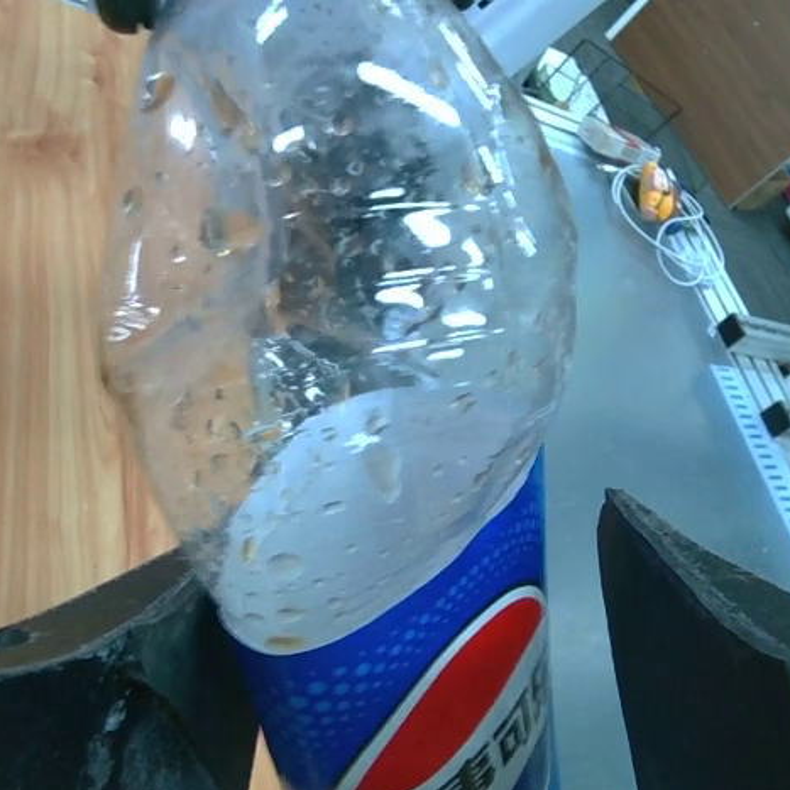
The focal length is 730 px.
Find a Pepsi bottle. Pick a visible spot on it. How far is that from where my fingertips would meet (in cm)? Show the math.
Where the fingertips would meet: pixel (446, 498), depth ≈ 14.9 cm
Pepsi bottle: pixel (337, 342), depth ≈ 7.2 cm
Ahead = object depth − fingertip depth = 7.2 − 14.9 = -7.7 cm
Right of the fingertips ≈ -1.0 cm
Down from the fingertips ≈ -2.4 cm
Distance = √(ahead² + right² + down²) = √((-7.7)² + (-1.0)² + (-2.4)²) = 8.1 cm
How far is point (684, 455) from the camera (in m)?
0.617
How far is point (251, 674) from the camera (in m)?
0.086
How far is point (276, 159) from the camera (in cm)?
7.1
